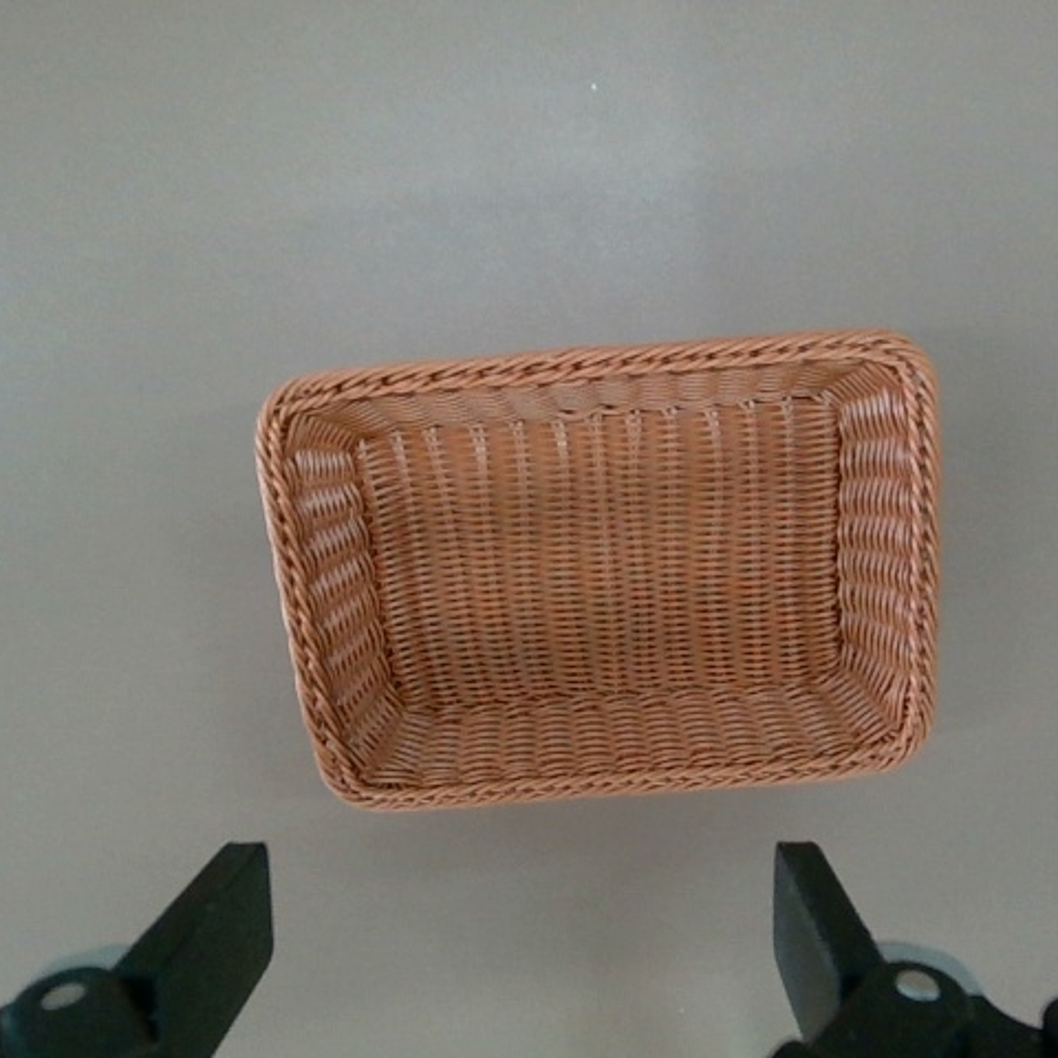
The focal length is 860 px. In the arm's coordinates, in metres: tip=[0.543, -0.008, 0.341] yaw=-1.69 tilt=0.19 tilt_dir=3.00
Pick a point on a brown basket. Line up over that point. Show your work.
Brown basket: at (638, 567)
Spot straight below the gripper: (560, 484)
Error right in the image ≈ 0.044 m
Error up in the image ≈ -0.051 m
Image right, in the arm's axes = (cos(yaw), sin(yaw)) = (cos(-1.69), sin(-1.69)) = (-0.119, -0.993)
Image up, in the arm's axes = (-sin(yaw), cos(yaw)) = (0.993, -0.119)
Move = error right * image right + error up * image up = 0.044 * (-0.119, -0.993) + (-0.051) * (0.993, -0.119) = (-0.056, -0.038) m
Goal = tip + move = (0.543, -0.008) + (-0.056, -0.038) = (0.487, -0.046) m
Length of the move = sqrt((-0.056)^2 + (-0.038)^2) = 0.068 m
Lined up already (within 0.02 m)? 0.068 >= 0.02, so no
